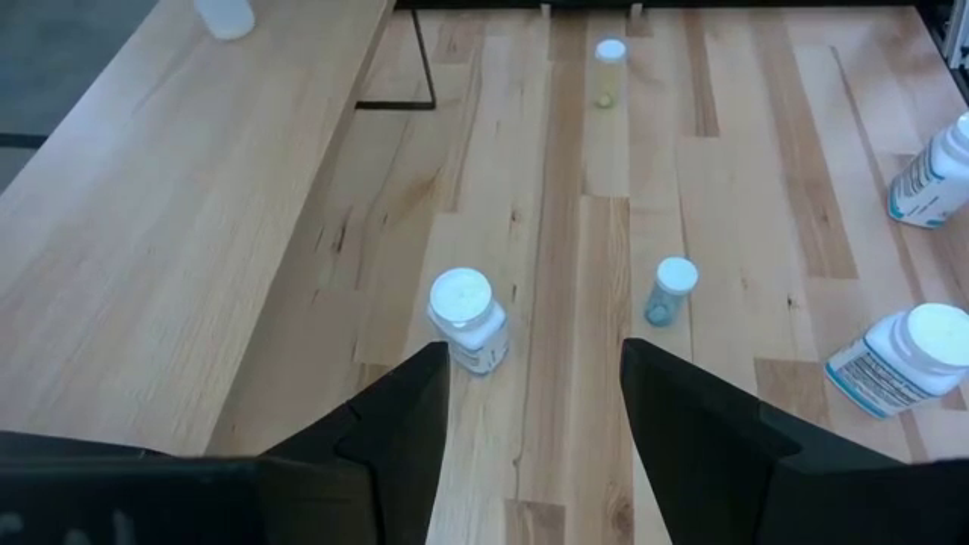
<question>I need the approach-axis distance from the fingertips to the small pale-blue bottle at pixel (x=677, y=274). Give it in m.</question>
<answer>Something like 0.21 m.</answer>
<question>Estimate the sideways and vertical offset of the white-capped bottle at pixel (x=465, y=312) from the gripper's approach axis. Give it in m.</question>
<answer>It's 0.03 m left and 0.07 m down.</answer>
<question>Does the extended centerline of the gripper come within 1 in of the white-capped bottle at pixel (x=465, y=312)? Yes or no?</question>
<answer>No.</answer>
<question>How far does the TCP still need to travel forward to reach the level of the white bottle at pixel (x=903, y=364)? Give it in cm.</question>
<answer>Close to 15 cm.</answer>
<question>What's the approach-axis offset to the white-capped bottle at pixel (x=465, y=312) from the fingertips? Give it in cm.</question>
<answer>Roughly 18 cm ahead of the tips.</answer>
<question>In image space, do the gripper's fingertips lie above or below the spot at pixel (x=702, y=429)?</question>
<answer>The gripper's fingertips appear above the spot at pixel (x=702, y=429) in the picture.</answer>
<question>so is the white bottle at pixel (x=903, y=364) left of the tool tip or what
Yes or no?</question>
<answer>No.</answer>
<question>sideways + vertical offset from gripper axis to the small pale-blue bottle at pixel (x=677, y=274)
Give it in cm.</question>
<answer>It's 12 cm right and 5 cm down.</answer>
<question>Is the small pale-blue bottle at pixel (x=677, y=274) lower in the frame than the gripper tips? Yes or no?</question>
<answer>No.</answer>
